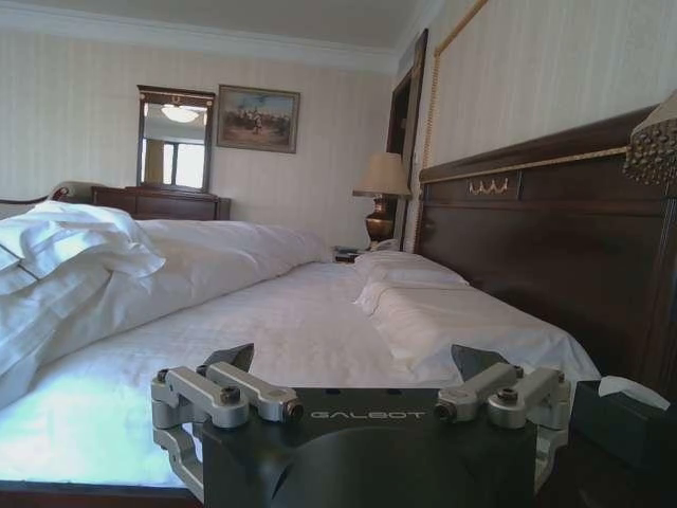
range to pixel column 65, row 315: 0.79 m
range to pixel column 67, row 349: 0.79 m
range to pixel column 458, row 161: 1.90 m
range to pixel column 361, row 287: 1.81 m
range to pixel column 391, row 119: 4.04 m
